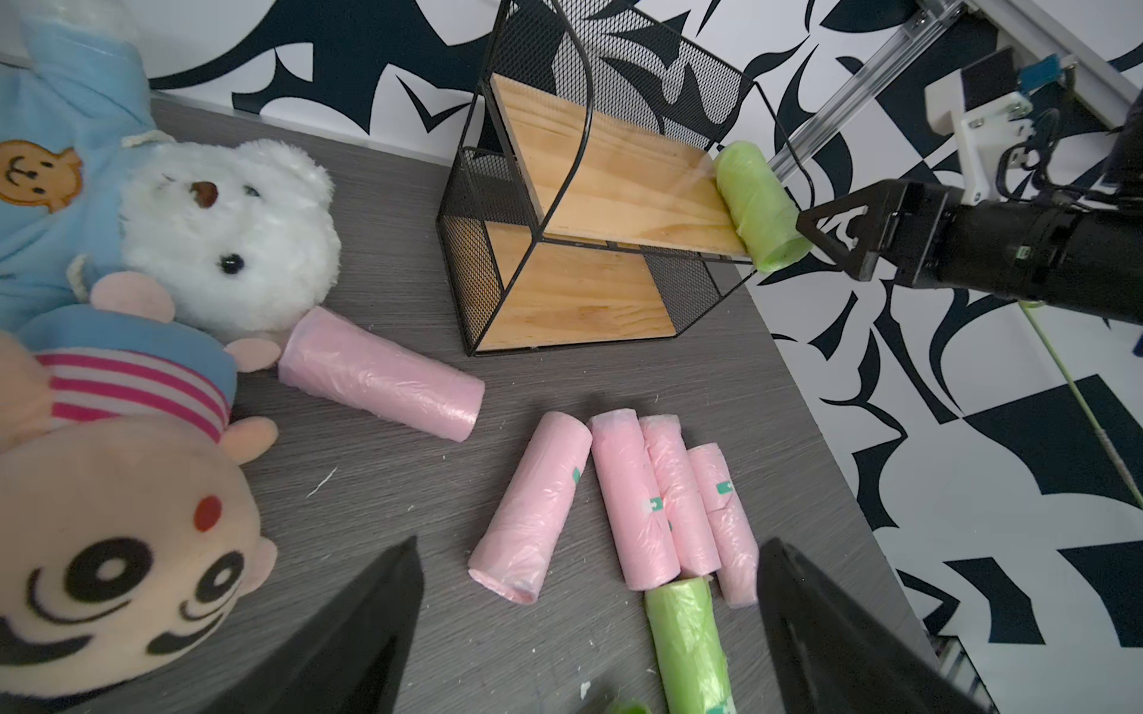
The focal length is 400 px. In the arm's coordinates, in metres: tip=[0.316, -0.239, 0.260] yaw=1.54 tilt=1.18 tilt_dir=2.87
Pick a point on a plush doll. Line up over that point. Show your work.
Plush doll: at (133, 546)
Spot straight below the gripper: (394, 631)
Error right in the image ≈ -0.121 m
Error up in the image ≈ 0.018 m
Image right, in the arm's axes = (cos(yaw), sin(yaw)) = (cos(1.54), sin(1.54)) = (0.031, 1.000)
Image up, in the arm's axes = (-sin(yaw), cos(yaw)) = (-1.000, 0.031)
Move = error right × image right + error up × image up = -0.121 × (0.031, 1.000) + 0.018 × (-1.000, 0.031) = (-0.022, -0.120) m
Target = tip + move = (0.316, -0.239) + (-0.022, -0.120) = (0.294, -0.359) m
Distance to move = √((-0.022)² + (-0.120)²) = 0.122 m
Lined up already (within 0.02 m)? 0.122 ≥ 0.02, so no
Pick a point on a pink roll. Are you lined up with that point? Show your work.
Pink roll: at (339, 363)
Spot straight below the gripper: (394, 631)
Error right in the image ≈ -0.082 m
Error up in the image ≈ 0.141 m
Image right, in the arm's axes = (cos(yaw), sin(yaw)) = (cos(1.54), sin(1.54)) = (0.031, 1.000)
Image up, in the arm's axes = (-sin(yaw), cos(yaw)) = (-1.000, 0.031)
Move = error right × image right + error up × image up = -0.082 × (0.031, 1.000) + 0.141 × (-1.000, 0.031) = (-0.144, -0.078) m
Target = tip + move = (0.316, -0.239) + (-0.144, -0.078) = (0.172, -0.317) m
Distance to move = √((-0.144)² + (-0.078)²) = 0.164 m
Lined up (within 0.02 m)? 0.164 ≥ 0.02, so no
